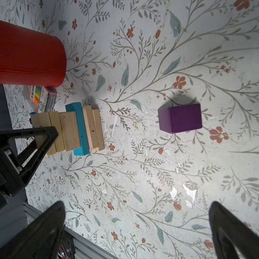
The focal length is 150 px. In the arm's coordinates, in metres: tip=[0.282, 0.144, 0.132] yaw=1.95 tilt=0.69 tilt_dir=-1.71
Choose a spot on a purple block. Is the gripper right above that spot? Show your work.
Purple block: at (181, 118)
Spot straight below the gripper: (189, 154)
Offset right in the picture ≈ -0.006 m
Offset up in the picture ≈ 0.048 m
Picture right, in the arm's axes = (cos(yaw), sin(yaw)) = (cos(1.95), sin(1.95)) = (-0.370, 0.929)
Picture up, in the arm's axes = (-sin(yaw), cos(yaw)) = (-0.929, -0.370)
Move = offset right × picture right + offset up × picture up = -0.006 × (-0.370, 0.929) + 0.048 × (-0.929, -0.370) = (-0.042, -0.023) m
Target = tip + move = (0.282, 0.144) + (-0.042, -0.023) = (0.240, 0.121) m
Distance to move = √((-0.042)² + (-0.023)²) = 0.048 m
Lined up (within 0.02 m)? 0.048 ≥ 0.02, so no
